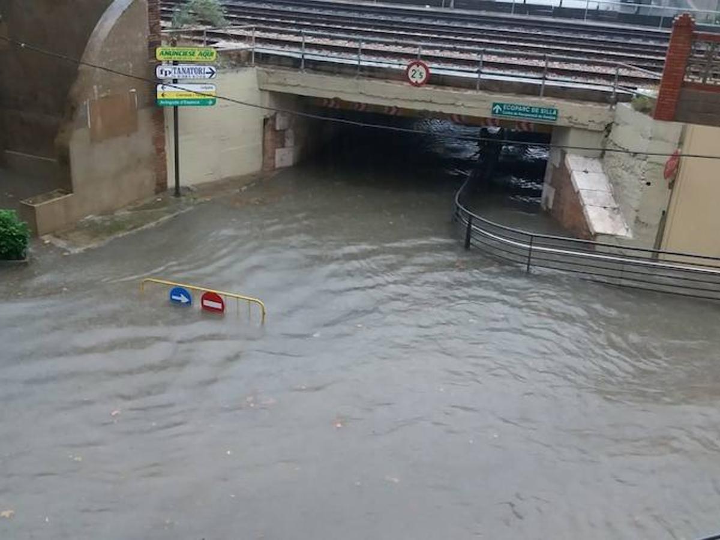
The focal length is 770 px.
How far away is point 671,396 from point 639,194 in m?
5.57

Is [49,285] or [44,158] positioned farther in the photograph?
[44,158]

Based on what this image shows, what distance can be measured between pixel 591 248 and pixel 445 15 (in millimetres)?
16967

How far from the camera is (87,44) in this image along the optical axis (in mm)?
15812

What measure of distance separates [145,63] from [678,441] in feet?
43.1

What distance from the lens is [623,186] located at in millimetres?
16526

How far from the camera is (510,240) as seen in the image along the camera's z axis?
52.8ft

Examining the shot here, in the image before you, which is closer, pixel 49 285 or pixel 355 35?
pixel 49 285

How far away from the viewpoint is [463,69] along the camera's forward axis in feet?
61.9

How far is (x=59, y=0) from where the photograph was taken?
1631cm

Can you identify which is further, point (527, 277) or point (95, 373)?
point (527, 277)

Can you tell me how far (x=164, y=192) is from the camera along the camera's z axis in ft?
60.2

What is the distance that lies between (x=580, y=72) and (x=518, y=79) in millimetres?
2555

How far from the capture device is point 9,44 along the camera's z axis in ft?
56.3

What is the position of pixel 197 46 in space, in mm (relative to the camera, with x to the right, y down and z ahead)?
(-3975, -5452, 18493)

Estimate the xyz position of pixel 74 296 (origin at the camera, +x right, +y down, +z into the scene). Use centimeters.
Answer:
(-497, 46, 1308)

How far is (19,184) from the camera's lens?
1772 centimetres

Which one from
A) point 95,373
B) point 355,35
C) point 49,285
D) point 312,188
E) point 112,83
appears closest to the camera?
point 95,373

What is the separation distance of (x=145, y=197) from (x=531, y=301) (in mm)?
9306

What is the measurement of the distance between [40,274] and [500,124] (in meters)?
11.0

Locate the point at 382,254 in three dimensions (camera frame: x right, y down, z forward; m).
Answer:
(0.47, -0.32, 16.16)

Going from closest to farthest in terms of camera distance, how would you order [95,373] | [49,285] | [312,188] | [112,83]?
1. [95,373]
2. [49,285]
3. [112,83]
4. [312,188]

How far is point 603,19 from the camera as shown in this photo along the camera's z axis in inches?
1266
